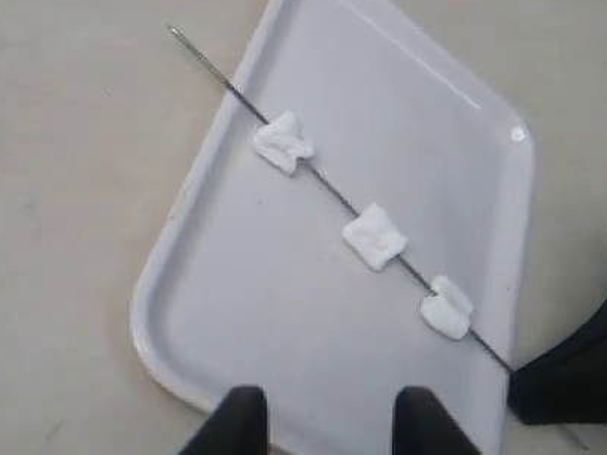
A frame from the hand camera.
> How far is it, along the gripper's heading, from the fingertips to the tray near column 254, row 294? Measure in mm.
Roughly 182 mm.
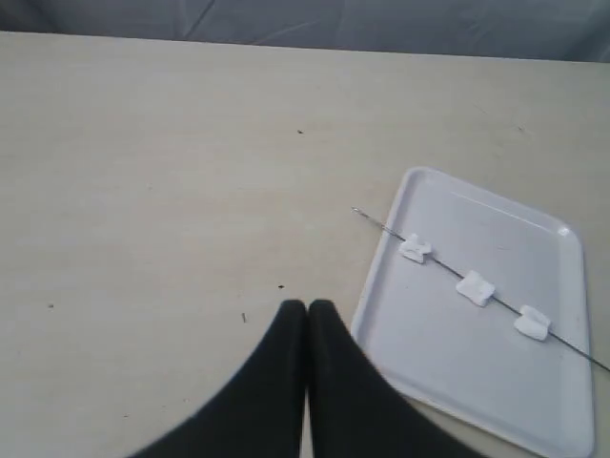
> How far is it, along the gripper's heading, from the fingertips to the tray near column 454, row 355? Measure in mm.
Roughly 211 mm.
